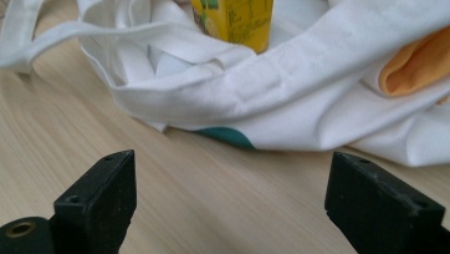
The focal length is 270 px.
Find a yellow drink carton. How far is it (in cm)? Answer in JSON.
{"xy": [231, 18], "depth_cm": 18.6}
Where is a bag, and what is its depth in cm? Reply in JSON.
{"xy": [291, 98], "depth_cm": 16.3}
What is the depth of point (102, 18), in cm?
20.3
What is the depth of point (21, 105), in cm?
21.7
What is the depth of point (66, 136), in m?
0.201
